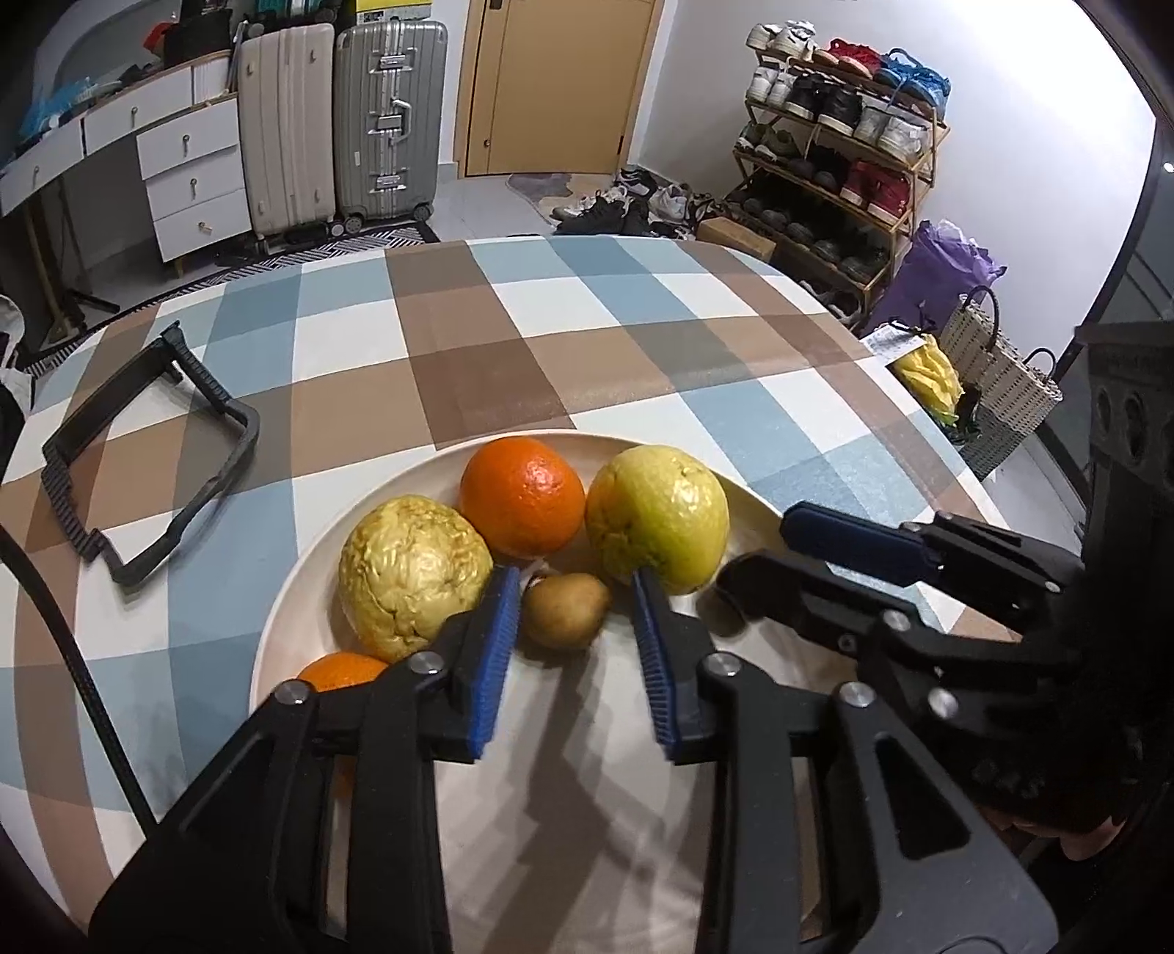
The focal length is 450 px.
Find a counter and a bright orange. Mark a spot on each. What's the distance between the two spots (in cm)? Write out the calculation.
Counter: at (514, 353), depth ~ 24.1 cm
Bright orange: at (523, 496), depth ~ 13.1 cm
Gap in the image plane ~ 7.1 cm
Depth gap = 24.1 - 13.1 = 11.0 cm
Distance = sqrt(gap in the image plane**2 + depth gap**2) = sqrt(7.1**2 + 11.0**2) = 13.1 cm
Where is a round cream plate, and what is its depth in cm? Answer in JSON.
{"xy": [294, 610], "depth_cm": 11.1}
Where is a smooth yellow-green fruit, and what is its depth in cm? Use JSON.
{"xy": [659, 518], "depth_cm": 12.9}
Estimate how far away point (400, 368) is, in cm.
22.0
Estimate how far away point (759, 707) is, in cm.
6.4
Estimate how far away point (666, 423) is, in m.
0.225
